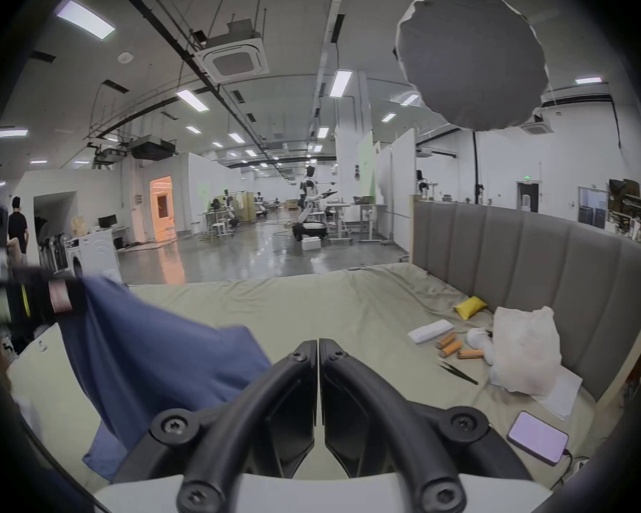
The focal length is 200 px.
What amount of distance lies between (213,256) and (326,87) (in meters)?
5.79

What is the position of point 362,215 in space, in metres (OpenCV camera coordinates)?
(0.960, -0.946, 4.518)

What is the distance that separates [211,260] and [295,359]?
3790mm

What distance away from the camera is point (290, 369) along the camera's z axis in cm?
7.5

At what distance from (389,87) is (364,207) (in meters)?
4.69

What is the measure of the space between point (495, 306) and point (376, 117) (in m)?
7.48

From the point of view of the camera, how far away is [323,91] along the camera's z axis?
4963 millimetres

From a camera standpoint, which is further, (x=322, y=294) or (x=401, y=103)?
(x=401, y=103)

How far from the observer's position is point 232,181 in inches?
253.63

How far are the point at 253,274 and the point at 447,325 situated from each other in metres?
2.46

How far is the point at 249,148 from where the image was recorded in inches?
259.69

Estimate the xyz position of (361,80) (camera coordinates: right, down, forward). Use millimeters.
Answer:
(1244, -5405, 4612)

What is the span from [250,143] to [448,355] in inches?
320.19

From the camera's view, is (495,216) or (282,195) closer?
(495,216)

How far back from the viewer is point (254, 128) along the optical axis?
6.49 meters

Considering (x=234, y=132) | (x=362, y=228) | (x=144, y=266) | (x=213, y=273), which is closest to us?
(x=213, y=273)

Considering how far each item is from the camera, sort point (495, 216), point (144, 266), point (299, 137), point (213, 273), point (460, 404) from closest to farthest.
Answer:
point (460, 404) → point (495, 216) → point (213, 273) → point (144, 266) → point (299, 137)

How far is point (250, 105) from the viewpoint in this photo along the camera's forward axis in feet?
17.88

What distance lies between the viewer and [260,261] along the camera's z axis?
312.7 centimetres

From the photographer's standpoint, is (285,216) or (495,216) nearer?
(495,216)

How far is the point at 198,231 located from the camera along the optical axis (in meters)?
5.94

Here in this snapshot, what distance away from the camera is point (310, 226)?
3.98 meters

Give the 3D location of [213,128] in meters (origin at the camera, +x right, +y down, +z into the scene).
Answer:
(-3.809, -4.521, 5.628)
